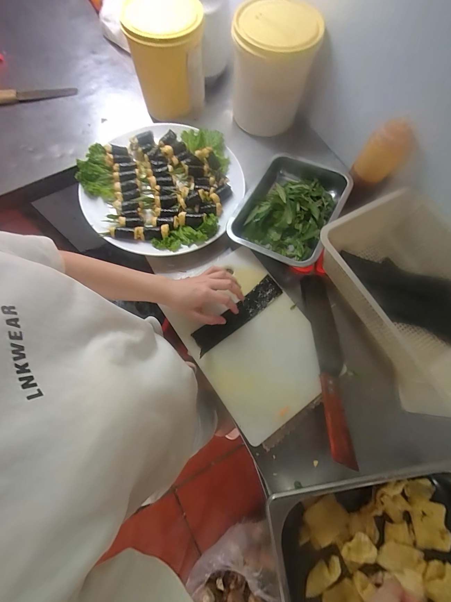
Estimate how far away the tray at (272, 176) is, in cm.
56.9
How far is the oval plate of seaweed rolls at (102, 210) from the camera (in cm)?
57.1
